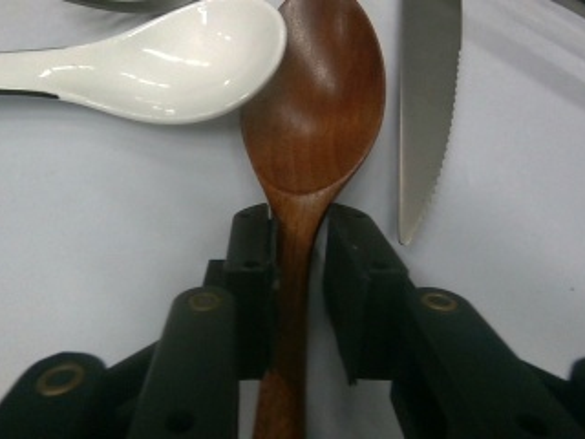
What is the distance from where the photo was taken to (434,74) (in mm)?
132

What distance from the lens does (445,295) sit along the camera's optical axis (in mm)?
73

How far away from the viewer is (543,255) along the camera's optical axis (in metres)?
0.121

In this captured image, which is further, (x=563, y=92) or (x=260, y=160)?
(x=563, y=92)

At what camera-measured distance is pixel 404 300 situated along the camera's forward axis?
0.072 metres

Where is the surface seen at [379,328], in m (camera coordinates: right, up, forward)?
(0.016, -0.020, 0.075)

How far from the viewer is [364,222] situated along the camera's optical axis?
0.303 ft

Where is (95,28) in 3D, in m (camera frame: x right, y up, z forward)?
(-0.070, 0.068, 0.135)

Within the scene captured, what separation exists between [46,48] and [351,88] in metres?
0.097

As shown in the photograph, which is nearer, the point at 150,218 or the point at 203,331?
the point at 203,331

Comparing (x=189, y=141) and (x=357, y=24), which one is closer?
(x=357, y=24)

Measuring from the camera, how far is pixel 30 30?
0.132 metres

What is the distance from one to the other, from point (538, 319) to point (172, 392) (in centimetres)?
10.5

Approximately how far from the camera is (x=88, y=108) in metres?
0.126

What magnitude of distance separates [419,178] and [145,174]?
83 millimetres

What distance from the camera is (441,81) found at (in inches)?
5.17

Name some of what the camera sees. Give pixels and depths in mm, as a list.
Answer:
- brown wooden spoon (315, 110): 101 mm
- white spoon (165, 59): 117 mm
- knife (425, 101): 128 mm

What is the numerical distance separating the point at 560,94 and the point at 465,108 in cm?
3.3
